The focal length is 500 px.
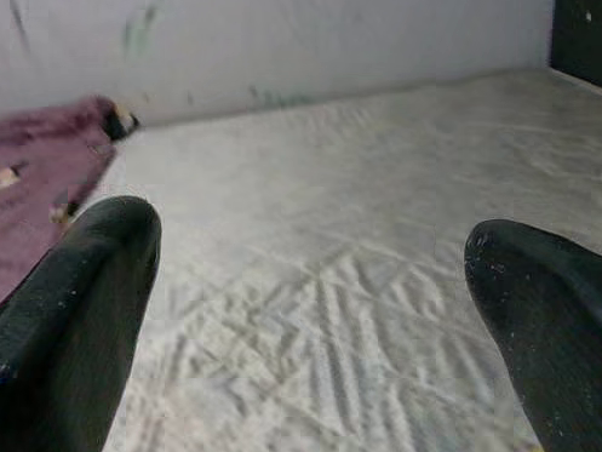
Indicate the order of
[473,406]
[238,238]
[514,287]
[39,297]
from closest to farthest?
[39,297]
[514,287]
[473,406]
[238,238]

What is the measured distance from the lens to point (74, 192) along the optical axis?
1012mm

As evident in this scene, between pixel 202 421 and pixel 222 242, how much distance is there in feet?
1.13

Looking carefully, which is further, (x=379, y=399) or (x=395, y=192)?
(x=395, y=192)

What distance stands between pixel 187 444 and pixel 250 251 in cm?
33.9

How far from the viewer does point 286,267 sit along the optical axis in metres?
0.75

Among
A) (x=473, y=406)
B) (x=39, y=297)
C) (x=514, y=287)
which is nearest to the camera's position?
(x=39, y=297)

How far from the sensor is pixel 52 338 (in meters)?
0.06

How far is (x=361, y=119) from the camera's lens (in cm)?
124.4

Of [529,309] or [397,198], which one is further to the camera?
[397,198]

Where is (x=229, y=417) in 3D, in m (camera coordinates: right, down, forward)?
(-0.077, 0.205, 0.536)

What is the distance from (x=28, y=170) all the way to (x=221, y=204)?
0.53 metres

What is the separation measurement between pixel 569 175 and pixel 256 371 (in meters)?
0.67

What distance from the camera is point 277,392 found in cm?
55.8

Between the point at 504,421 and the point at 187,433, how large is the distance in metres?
0.32

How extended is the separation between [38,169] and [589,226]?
1128mm

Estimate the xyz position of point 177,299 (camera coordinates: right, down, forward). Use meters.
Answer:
(-0.179, 0.107, 0.715)

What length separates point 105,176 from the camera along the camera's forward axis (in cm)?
112.5

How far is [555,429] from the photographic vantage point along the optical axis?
0.08 metres

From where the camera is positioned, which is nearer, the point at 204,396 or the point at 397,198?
the point at 204,396

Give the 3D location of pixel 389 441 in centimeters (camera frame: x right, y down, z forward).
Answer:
(8.5, 20.9, 49.1)

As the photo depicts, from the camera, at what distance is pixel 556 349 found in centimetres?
7.5

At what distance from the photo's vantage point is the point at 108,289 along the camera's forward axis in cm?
7.4
